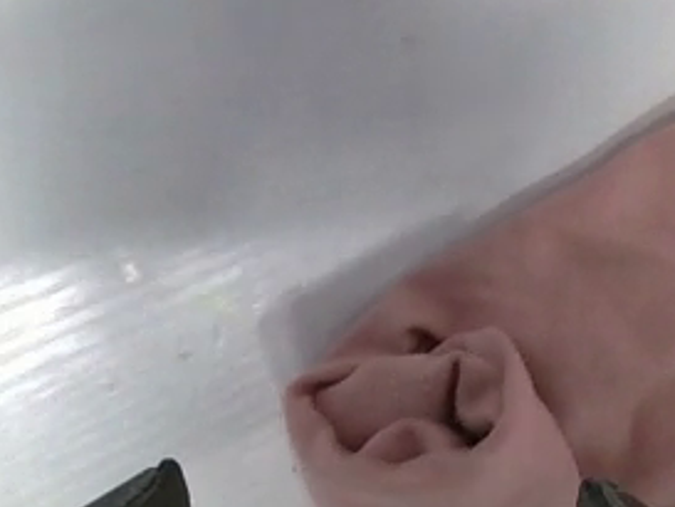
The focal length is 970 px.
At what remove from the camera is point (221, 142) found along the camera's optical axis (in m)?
0.188

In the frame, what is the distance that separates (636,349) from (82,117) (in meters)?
0.125

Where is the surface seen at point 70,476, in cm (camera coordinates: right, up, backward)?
(-5.7, -4.7, -20.6)

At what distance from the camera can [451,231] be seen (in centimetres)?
20.5

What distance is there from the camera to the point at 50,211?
186mm

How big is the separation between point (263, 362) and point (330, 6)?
0.239ft

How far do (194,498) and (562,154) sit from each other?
0.110 m

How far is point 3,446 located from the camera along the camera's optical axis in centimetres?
20.0

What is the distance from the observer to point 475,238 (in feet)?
0.677

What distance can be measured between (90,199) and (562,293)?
3.85 inches

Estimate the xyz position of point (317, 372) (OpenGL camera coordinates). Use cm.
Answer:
(-0.4, -2.4, -19.6)

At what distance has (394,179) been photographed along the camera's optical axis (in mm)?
198

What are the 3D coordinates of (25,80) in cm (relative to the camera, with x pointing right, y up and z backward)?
(-5.3, 2.9, -17.6)

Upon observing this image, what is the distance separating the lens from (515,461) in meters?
0.184

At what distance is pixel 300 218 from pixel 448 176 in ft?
0.103

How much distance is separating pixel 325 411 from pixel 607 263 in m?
0.068

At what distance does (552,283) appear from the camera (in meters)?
0.206

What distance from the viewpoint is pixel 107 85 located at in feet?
0.589
